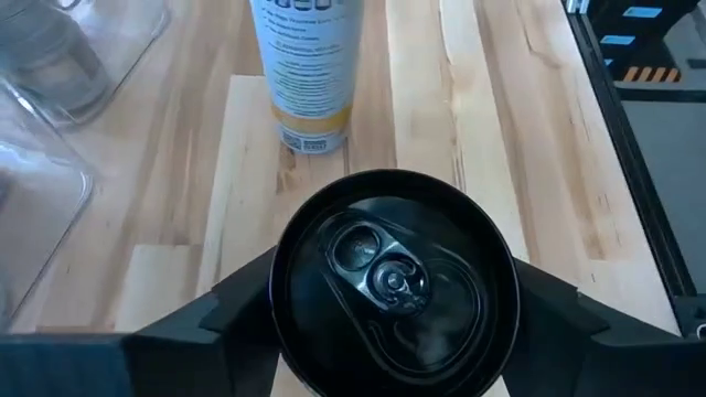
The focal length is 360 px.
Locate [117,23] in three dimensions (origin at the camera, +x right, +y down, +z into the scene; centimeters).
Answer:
(-20.3, -15.2, 30.2)

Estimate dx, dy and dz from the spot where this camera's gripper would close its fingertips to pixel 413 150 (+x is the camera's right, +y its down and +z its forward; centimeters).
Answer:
(3.4, -5.8, 16.5)

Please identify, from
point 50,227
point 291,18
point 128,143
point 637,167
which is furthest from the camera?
point 637,167

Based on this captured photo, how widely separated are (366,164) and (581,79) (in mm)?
219

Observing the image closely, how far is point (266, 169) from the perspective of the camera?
0.849 ft

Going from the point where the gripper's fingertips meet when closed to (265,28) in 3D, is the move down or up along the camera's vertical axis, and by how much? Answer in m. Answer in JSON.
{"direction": "up", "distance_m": 0.102}

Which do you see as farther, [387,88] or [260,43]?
[387,88]

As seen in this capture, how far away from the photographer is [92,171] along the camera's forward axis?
24.7 centimetres

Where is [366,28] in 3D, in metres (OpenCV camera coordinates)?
(0.010, -0.157, 0.323)

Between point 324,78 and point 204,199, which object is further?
point 204,199

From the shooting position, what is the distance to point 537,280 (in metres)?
0.080

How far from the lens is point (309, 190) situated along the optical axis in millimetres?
254

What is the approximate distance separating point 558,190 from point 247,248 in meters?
0.233

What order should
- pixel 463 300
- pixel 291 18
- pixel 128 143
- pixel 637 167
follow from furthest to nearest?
pixel 637 167 > pixel 128 143 > pixel 291 18 > pixel 463 300

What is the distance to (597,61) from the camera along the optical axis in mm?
331

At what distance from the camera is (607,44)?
50.7cm

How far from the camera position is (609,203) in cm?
27.1

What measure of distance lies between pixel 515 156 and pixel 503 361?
236 millimetres

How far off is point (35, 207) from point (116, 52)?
13.9 centimetres

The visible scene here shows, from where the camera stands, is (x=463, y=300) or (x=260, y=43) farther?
(x=260, y=43)

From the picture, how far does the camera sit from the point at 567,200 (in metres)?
0.269

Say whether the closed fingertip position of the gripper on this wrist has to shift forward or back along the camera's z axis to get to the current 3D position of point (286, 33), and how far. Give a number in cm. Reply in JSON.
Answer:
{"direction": "forward", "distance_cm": 5.7}

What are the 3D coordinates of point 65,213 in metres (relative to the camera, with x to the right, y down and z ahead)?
(-0.192, 0.008, 0.234)

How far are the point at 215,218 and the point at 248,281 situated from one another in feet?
0.581

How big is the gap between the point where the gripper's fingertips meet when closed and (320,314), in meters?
0.031

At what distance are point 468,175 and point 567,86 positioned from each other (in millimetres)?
140

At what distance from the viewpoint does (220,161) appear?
258mm
